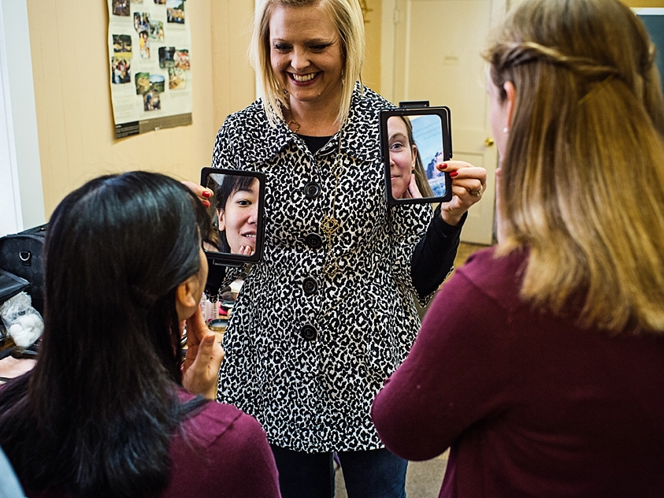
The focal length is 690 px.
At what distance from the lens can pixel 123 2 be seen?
2.35 m

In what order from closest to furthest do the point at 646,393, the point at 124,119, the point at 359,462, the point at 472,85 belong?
the point at 646,393
the point at 359,462
the point at 124,119
the point at 472,85

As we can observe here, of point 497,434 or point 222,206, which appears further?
point 222,206

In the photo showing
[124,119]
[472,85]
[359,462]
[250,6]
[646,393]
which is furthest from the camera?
[472,85]

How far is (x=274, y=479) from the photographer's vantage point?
92 centimetres

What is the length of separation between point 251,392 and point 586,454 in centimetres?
85

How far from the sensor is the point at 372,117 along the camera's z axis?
1.46 m

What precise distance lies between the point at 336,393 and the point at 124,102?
1.47 m

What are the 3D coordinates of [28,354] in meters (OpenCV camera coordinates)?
(-0.74, 0.26, 1.69)

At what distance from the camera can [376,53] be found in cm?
517

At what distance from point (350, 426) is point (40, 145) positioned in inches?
50.0

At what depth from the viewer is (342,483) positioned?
2.62 meters

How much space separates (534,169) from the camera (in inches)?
29.5

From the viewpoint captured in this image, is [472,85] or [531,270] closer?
[531,270]

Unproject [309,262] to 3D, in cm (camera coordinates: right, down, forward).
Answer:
(-5, 3, 141)

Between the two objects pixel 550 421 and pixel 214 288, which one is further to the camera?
pixel 214 288

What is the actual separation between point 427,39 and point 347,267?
13.1 feet

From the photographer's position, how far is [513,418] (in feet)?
2.49

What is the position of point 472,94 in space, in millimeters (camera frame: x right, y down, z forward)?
(1015, -1120, 5018)

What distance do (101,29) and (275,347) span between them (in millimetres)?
1397

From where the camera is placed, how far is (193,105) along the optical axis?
2930mm

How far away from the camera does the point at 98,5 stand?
7.33 ft

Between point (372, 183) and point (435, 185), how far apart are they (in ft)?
0.42
